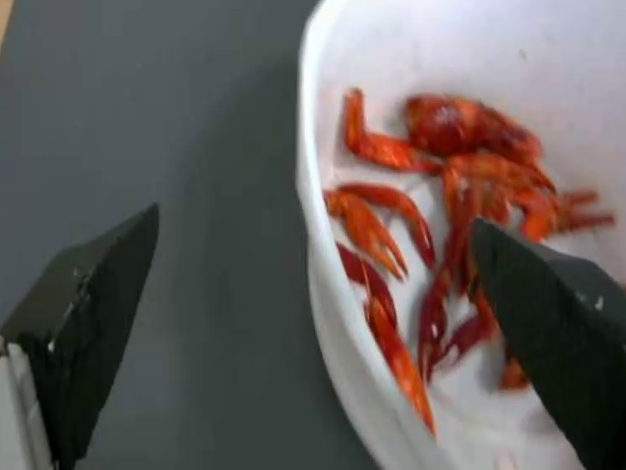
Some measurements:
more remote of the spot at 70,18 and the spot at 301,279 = the spot at 70,18
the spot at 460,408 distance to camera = 204 mm
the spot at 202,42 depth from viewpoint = 270 mm
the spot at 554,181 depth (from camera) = 246 mm
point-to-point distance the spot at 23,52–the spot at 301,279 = 202 mm
